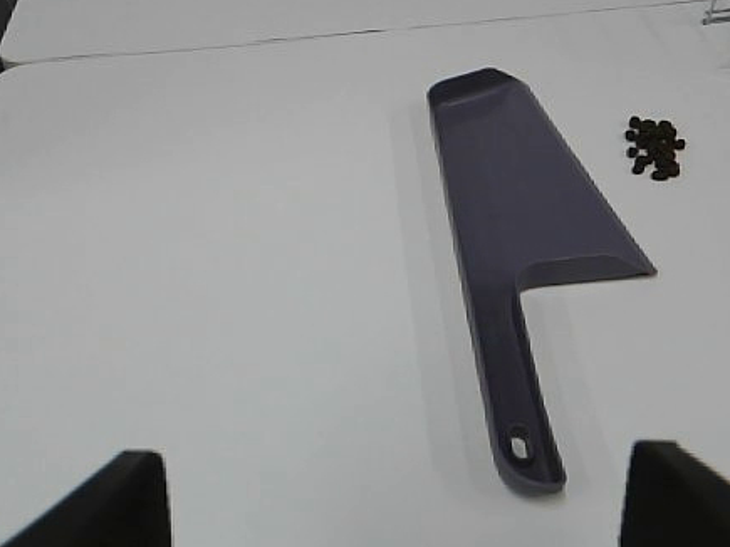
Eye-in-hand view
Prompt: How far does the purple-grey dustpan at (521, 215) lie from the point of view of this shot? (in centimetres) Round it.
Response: 52

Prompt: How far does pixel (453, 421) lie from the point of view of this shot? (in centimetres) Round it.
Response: 42

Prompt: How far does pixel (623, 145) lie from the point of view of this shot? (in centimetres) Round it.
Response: 56

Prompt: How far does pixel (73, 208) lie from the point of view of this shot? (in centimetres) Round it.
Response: 55

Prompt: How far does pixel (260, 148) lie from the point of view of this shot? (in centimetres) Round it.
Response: 58

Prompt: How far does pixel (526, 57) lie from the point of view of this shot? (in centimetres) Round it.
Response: 64

